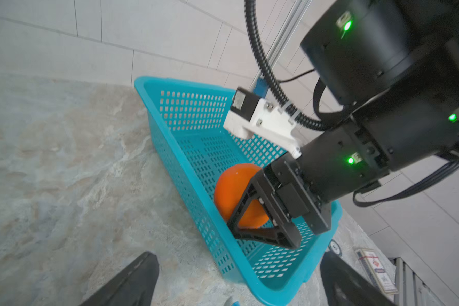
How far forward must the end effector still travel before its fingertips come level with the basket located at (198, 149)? 29.5 cm
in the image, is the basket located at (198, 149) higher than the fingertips yes
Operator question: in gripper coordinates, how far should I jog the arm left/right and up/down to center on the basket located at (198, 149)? left by 9.0 cm and down by 7.0 cm
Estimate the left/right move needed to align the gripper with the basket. left by 9.0 cm
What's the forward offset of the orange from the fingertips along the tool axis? 12.0 cm
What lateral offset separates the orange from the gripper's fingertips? left by 0.5 cm
